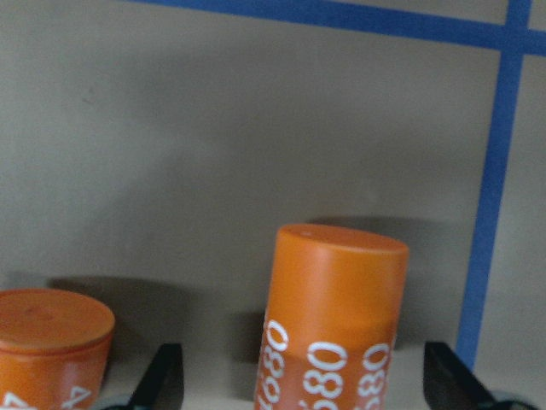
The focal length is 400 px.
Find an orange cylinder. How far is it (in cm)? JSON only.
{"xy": [338, 278], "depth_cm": 11.6}
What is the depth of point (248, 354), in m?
0.165
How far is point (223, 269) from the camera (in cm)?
16.1
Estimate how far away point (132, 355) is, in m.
0.161
